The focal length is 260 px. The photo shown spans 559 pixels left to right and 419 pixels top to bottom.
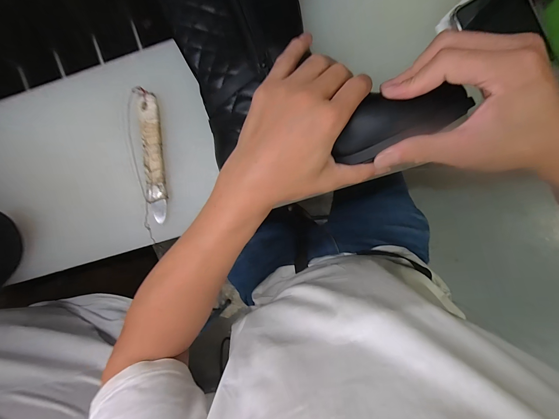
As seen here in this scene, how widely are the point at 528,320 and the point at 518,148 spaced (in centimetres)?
121.0

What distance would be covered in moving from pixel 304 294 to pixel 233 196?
0.592 ft

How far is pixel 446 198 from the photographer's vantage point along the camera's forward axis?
113.5 centimetres

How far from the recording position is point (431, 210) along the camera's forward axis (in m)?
1.175

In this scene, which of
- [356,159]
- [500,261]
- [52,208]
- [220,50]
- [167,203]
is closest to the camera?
[356,159]

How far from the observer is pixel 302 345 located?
0.272 metres

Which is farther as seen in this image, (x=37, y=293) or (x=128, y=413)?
(x=37, y=293)

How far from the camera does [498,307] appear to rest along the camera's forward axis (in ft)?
3.586

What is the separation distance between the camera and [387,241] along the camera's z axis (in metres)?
0.521

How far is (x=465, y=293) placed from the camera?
1182mm

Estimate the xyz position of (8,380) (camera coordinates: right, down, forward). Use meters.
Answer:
(-0.342, 0.216, 0.332)

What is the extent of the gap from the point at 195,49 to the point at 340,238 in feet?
1.307

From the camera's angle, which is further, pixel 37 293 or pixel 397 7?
pixel 37 293

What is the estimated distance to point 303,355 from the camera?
25.8 cm

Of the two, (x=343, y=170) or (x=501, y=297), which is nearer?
(x=343, y=170)

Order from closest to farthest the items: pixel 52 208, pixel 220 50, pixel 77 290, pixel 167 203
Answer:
pixel 220 50, pixel 167 203, pixel 52 208, pixel 77 290

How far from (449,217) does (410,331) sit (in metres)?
1.121

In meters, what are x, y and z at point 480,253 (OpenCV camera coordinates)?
(0.847, 0.186, 1.112)

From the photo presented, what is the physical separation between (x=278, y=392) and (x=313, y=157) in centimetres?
20.4

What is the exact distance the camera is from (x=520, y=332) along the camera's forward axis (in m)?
1.031

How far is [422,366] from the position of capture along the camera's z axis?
0.207 meters

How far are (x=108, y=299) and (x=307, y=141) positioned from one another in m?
0.500

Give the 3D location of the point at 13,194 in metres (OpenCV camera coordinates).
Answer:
(-0.363, -0.021, 0.359)
